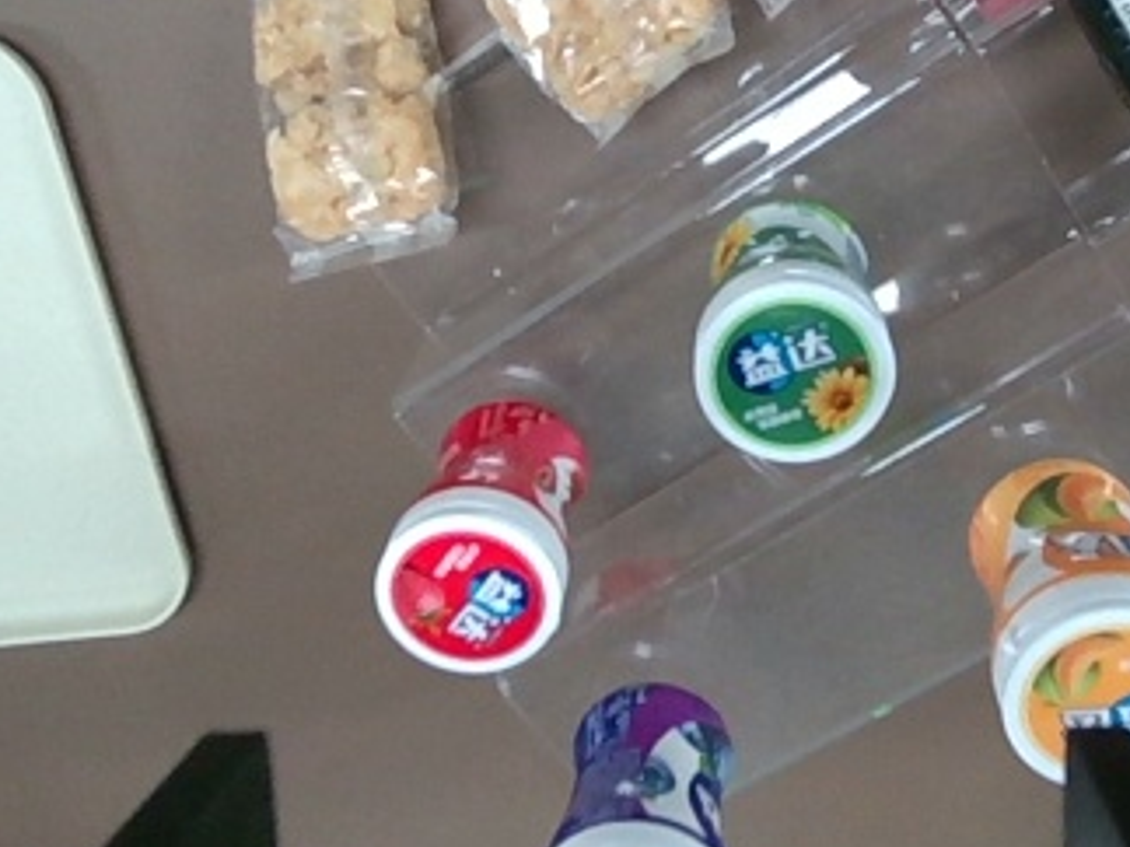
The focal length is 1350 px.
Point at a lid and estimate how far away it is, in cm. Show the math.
Pixel: (467, 589)
Endpoints: (380, 565), (560, 593)
Apparent size = sqrt((560 - 380)**2 + (593 - 565)**2) = 182 px
Physical size ~ 5.3 cm
Distance = focal length * physical size / apparent size = 1350 * 5.3 / 182 = 39.3 cm
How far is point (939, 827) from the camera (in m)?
0.628
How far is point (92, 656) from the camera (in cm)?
60.6
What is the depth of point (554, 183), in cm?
51.9
